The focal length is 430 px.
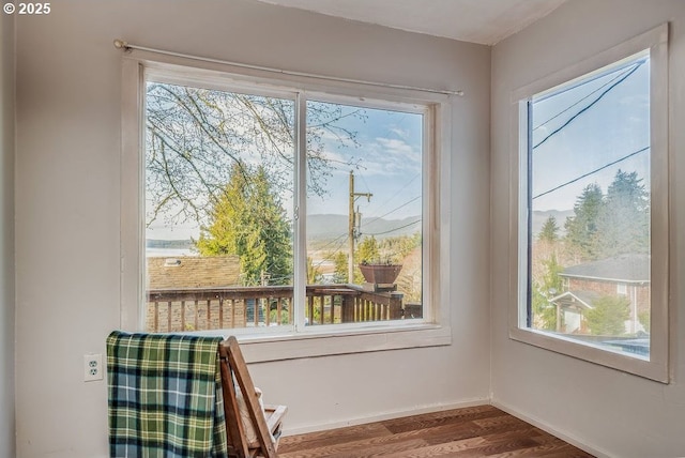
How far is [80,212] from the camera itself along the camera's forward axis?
2.09 m

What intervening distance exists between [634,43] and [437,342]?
193 centimetres

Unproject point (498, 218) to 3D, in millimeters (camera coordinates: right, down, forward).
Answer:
(1031, -67, 2879)

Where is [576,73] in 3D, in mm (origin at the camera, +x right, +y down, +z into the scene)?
(1254, -835, 2332)

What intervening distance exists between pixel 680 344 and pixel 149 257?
98.9 inches

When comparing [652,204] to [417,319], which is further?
[417,319]

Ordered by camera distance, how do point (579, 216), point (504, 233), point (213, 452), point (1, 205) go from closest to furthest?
point (213, 452), point (1, 205), point (579, 216), point (504, 233)

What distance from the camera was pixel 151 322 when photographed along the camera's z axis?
2301mm

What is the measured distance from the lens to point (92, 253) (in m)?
2.11

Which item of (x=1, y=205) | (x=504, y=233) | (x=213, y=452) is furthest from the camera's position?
(x=504, y=233)

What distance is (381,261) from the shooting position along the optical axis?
9.17 feet

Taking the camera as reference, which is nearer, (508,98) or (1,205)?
(1,205)

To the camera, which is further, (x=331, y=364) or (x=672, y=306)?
(x=331, y=364)

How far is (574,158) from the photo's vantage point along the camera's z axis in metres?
2.41

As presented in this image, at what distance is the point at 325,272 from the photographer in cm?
265

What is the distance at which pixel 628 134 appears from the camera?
2.11 metres

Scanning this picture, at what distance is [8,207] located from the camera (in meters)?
1.91

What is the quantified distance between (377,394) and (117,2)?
256 cm

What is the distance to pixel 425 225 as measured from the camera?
2.90 meters

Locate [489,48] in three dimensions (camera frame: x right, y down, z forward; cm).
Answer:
(100, -122, 295)

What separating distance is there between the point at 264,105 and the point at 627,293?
84.0 inches

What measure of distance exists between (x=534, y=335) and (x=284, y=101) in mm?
2020

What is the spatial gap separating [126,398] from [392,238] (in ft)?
5.86
